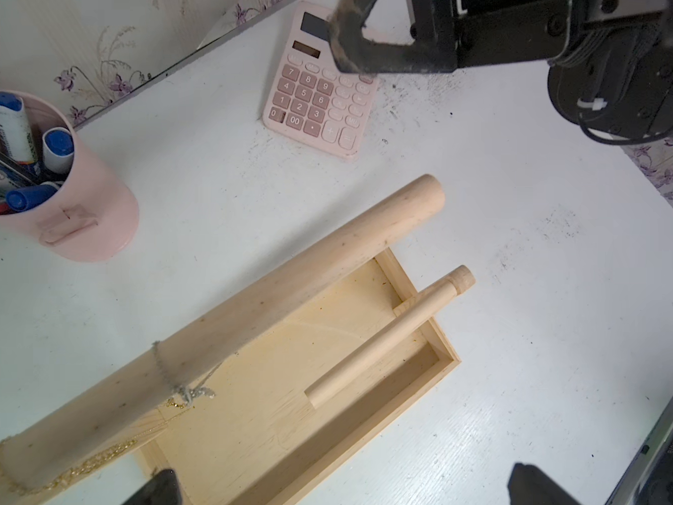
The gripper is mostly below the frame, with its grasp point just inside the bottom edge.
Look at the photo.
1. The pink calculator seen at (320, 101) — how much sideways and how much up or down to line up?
left by 0.034 meters, up by 0.095 meters
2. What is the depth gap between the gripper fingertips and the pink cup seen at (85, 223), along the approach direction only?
0.213 meters
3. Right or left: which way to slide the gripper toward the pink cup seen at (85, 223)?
left
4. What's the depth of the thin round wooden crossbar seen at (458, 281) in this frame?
0.251 meters
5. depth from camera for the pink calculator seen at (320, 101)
0.405 meters
